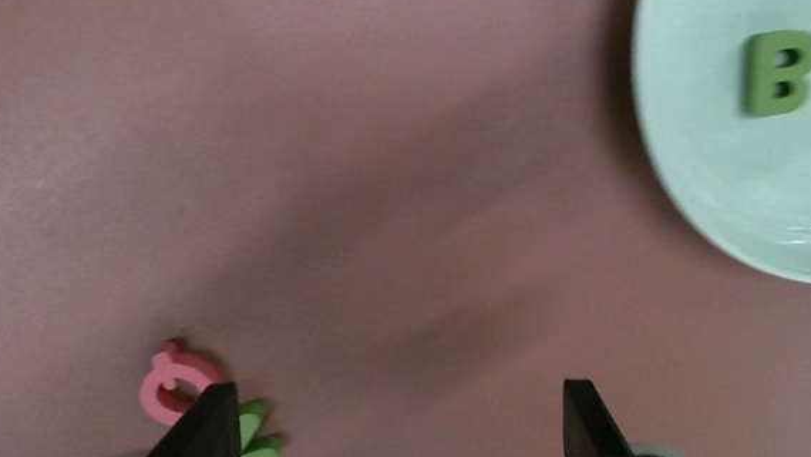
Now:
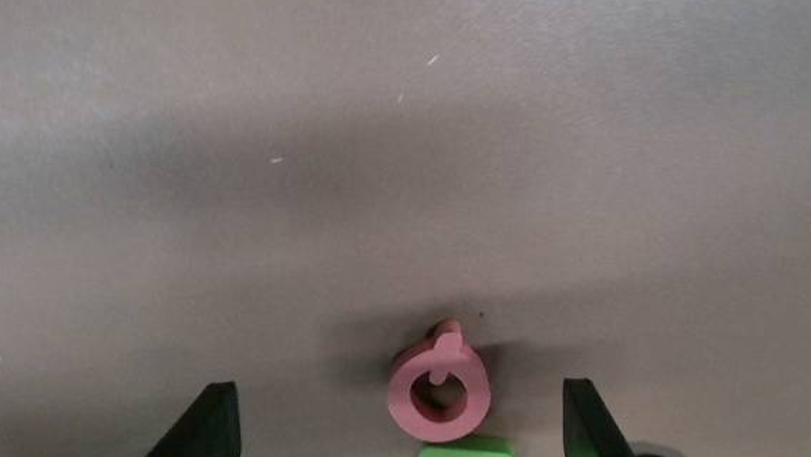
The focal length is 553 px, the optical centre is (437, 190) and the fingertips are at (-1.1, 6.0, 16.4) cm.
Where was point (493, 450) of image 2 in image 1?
[245, 412]
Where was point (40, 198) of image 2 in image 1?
out of view
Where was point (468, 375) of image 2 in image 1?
[197, 378]
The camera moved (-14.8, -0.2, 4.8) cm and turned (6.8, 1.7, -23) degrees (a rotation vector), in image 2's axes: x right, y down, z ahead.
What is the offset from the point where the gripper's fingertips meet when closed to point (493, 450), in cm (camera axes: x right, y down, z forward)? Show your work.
In image 1: (245, 412)
Lens distortion: small
Without the rotation = (245, 412) rotated by (-6.8, -1.7, 23) degrees = (127, 390)
Shift in x = 127 - 493 = -366 px
Pixels from centre = 127 - 437 = -310 px
Depth = (focal length · move right - pixels from centre · move ahead) / shift = (553 · (-14.8) - (-310) · 4.8) / (-366) = (-8184.4 - (-1488)) / (-366) = -6696.4 / (-366) = 18.3 cm
Right of the camera = (x - centre x) · depth / focal length = (493 - 437) · 18.3 / 553 = 1.9 cm
Down from the camera = (y - centre y) · depth / focal length = (450 - 190) · 18.3 / 553 = 8.6 cm
From the fingertips = (right, down, depth) - fingertips = (1.9, 8.6, 18.3) - (-1.1, 6.0, 16.4) = (3.0, 2.6, 1.9) cm
Would closing now pinch that exact spot? no
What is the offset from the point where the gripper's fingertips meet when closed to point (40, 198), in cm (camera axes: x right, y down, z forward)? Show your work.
In image 1: out of view, so can't triangulate
Depth by eye ≈ 17.0 cm
Right of the camera ≈ -12.4 cm
Down from the camera ≈ 0.3 cm
From the fingertips = (right, down, depth) - fingertips = (-12.4, 0.3, 17.0) - (-1.1, 6.0, 16.4) = (-11.3, -5.7, 0.6) cm
Would closing now pinch that exact spot? no
